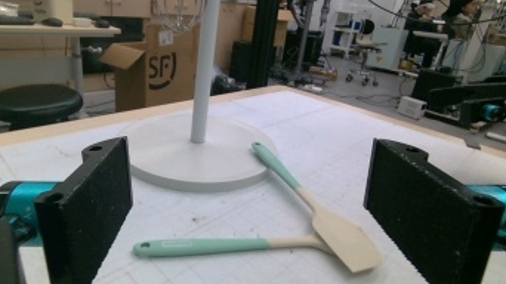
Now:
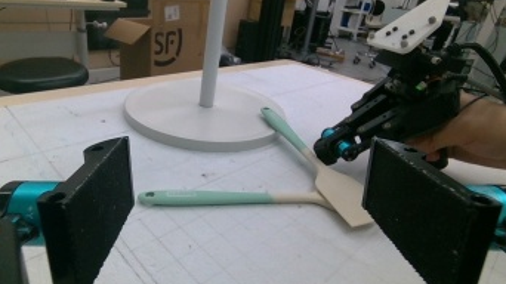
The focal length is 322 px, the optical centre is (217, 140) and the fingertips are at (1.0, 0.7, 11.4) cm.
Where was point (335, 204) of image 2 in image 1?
[334, 247]
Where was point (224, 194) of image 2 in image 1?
[219, 242]
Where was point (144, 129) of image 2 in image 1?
[134, 170]
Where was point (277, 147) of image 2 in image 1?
[269, 184]
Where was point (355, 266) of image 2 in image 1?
out of view
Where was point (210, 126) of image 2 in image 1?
[201, 164]
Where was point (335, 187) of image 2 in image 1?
[332, 227]
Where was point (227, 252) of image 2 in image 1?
out of view
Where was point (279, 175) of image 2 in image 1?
[271, 216]
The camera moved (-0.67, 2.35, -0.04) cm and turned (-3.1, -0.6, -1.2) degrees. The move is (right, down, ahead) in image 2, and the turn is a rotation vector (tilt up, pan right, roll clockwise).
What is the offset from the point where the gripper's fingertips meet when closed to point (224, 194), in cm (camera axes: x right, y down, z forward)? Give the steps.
In image 1: (219, 242)
Lens distortion: small
With the camera's turn undone = (219, 242) rotated by (3.1, 0.6, 1.2) degrees = (220, 223)
Shift in y = 223 - 194 = 29 px
Pixels from centre = 223 - 140 = 83 px
Depth = (focal length × move down - pixels from centre × move ahead) / shift = (322 × 2.35 - 83 × (-0.04)) / 29 = (756.7 - (-3.32)) / 29 = 760.02 / 29 = 26.2 cm
Right of the camera = (x - centre x) × depth / focal length = (224 - 217) × 26.2 / 322 = 0.6 cm
Down from the camera = (y - centre y) × depth / focal length = (194 - 140) × 26.2 / 322 = 4.4 cm
From the fingertips = (right, down, depth) - fingertips = (0.6, 4.4, 26.2) - (1.0, 0.7, 11.4) = (-0.4, 3.7, 14.8) cm
Between the fingers? no
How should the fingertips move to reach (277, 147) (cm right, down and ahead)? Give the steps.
In image 1: (269, 184)
Lens distortion: small
With the camera's turn undone = (269, 184) rotated by (3.1, 0.6, 1.2) degrees = (271, 168)
Shift in y = 168 - 147 = 21 px
Pixels from centre = 168 - 140 = 28 px
Depth = (focal length × move down - pixels from centre × move ahead) / shift = (322 × 2.35 - 28 × (-0.04)) / 21 = (756.7 - (-1.12)) / 21 = 757.82 / 21 = 36.1 cm
Right of the camera = (x - centre x) × depth / focal length = (277 - 217) × 36.1 / 322 = 6.7 cm
Down from the camera = (y - centre y) × depth / focal length = (147 - 140) × 36.1 / 322 = 0.8 cm
From the fingertips = (right, down, depth) - fingertips = (6.7, 0.8, 36.1) - (1.0, 0.7, 11.4) = (5.7, 0.1, 24.7) cm
Between the fingers? no
